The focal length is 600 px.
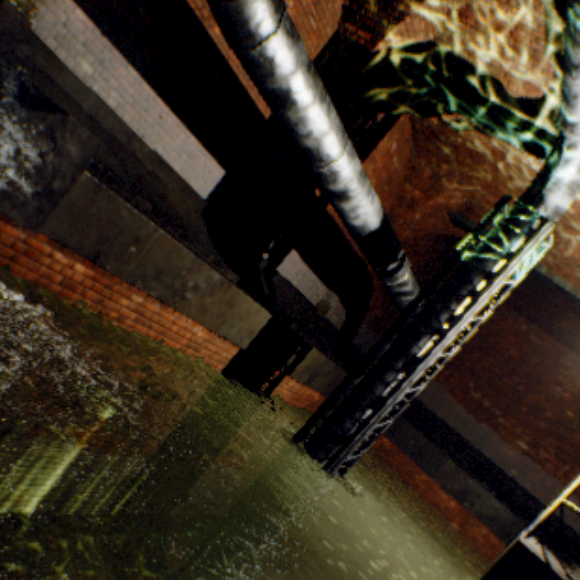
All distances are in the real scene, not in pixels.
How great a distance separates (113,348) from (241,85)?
4590 mm

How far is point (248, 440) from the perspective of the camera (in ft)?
37.8

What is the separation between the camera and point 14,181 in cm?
512

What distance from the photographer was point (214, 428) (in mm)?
10255

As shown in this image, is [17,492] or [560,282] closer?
[17,492]

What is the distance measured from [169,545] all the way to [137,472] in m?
2.32

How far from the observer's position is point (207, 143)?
977cm

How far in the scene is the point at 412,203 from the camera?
14682mm

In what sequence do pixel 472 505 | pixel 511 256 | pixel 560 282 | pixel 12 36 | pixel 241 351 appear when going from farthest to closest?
pixel 472 505, pixel 560 282, pixel 241 351, pixel 511 256, pixel 12 36

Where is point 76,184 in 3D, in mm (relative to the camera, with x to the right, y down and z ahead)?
(-1923, -886, 5605)

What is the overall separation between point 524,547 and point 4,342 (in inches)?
214

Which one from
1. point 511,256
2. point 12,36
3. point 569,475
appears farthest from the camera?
point 569,475

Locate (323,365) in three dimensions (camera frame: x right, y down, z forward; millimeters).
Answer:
(654, 1539, 11779)

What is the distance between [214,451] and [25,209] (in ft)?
21.7

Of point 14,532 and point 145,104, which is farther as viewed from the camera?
point 145,104

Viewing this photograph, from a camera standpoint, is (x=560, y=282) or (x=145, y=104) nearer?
(x=145, y=104)

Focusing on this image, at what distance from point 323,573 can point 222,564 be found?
7.60 metres

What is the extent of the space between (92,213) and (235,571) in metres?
5.47

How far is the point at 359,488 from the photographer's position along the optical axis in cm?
1575

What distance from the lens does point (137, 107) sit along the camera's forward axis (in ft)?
28.0

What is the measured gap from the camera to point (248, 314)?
8.82 metres

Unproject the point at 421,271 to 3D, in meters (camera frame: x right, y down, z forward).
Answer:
(3.94, -0.40, 18.76)

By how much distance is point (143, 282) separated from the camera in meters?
6.89
